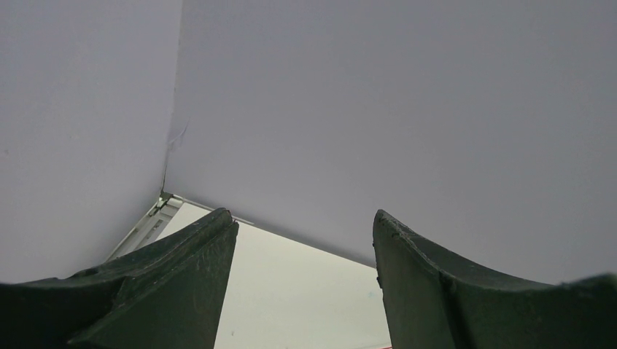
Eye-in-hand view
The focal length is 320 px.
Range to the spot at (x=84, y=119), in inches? 14.6
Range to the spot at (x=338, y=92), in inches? 20.7
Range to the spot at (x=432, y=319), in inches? 2.7
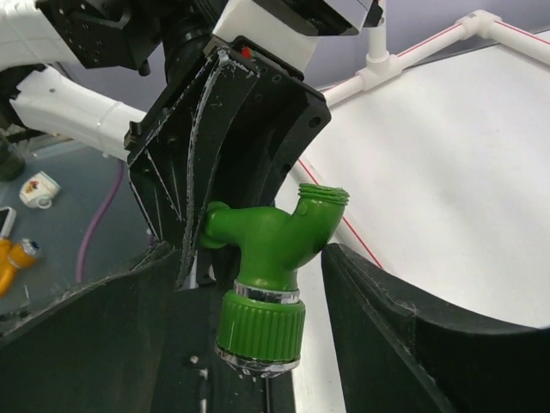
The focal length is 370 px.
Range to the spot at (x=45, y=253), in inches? 22.1
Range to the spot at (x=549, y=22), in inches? 24.9
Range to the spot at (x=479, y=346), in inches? 1.9
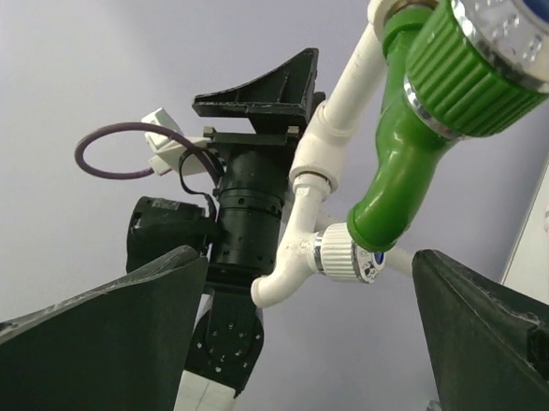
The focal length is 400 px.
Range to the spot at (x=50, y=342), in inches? 2.7
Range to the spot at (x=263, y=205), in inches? 13.8
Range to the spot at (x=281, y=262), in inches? 10.6
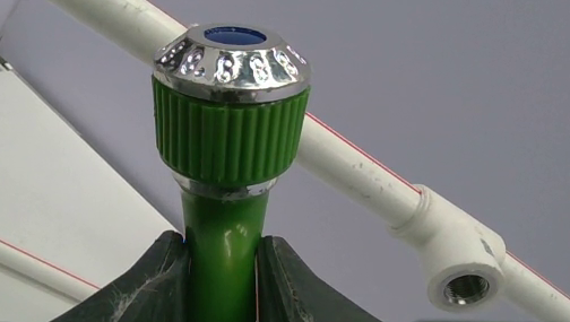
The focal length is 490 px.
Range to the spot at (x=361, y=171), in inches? 9.8
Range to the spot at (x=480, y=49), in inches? 23.6
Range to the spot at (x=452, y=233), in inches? 10.2
